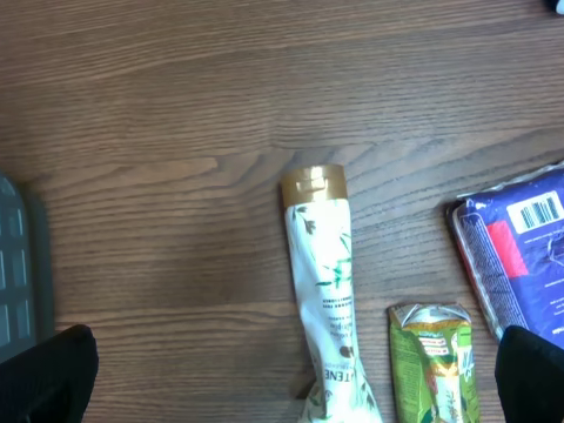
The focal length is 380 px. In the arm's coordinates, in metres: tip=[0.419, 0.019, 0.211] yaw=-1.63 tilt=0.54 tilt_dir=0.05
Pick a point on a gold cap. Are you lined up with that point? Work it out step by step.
Gold cap: pixel (313, 186)
Where the gripper would land: (303, 282)
Error right in the image ≈ 0.006 m
Error up in the image ≈ 0.066 m
Image right, in the arm's axes = (cos(yaw), sin(yaw)) = (cos(-1.63), sin(-1.63)) = (-0.059, -0.998)
Image up, in the arm's axes = (-sin(yaw), cos(yaw)) = (0.998, -0.059)
Move = error right × image right + error up × image up = 0.006 × (-0.059, -0.998) + 0.066 × (0.998, -0.059) = (0.066, -0.010) m
Target = tip + move = (0.419, 0.019) + (0.066, -0.010) = (0.485, 0.009) m
Length of the move = √(0.066² + (-0.010)²) = 0.067 m
Lined up (within 0.02 m)? 0.067 ≥ 0.02, so no
